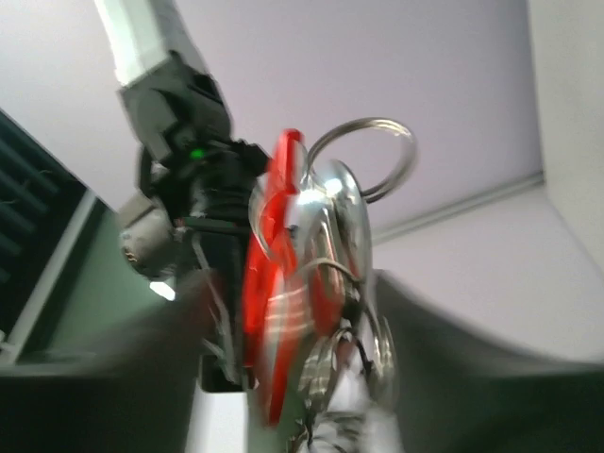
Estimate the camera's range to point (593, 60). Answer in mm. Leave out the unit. 510
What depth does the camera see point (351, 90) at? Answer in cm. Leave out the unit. 78.6
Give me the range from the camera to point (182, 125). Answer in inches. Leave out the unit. 11.5
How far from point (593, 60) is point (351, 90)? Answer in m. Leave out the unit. 0.390
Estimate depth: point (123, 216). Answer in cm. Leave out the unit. 33.5
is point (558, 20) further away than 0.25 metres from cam Yes
